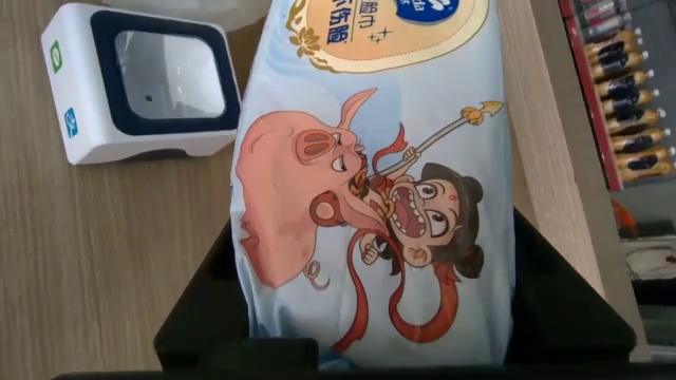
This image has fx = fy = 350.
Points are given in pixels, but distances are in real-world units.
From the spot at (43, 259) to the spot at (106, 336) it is 68 mm.
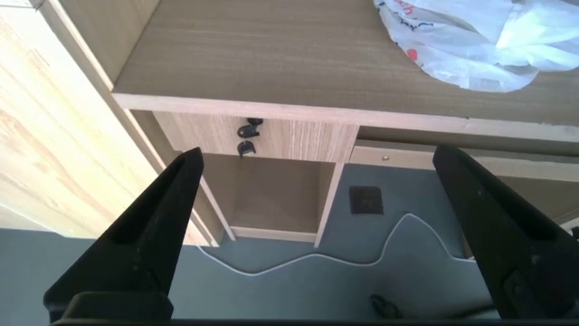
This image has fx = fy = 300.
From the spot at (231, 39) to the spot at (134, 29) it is 127 mm.
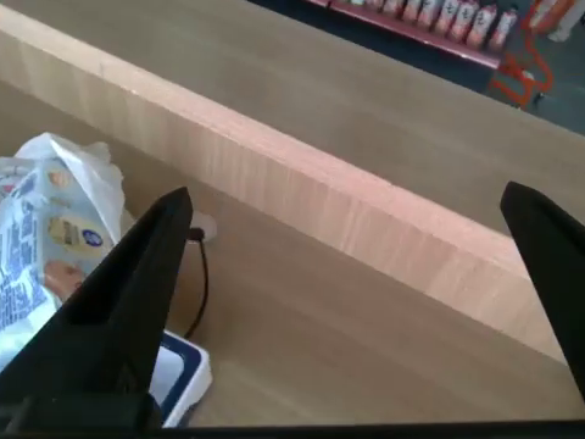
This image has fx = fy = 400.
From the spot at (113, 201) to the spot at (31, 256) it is 129 mm.
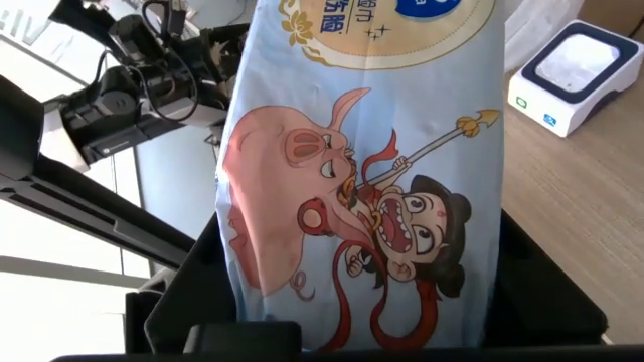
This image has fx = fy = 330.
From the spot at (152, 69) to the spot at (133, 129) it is 132 mm.
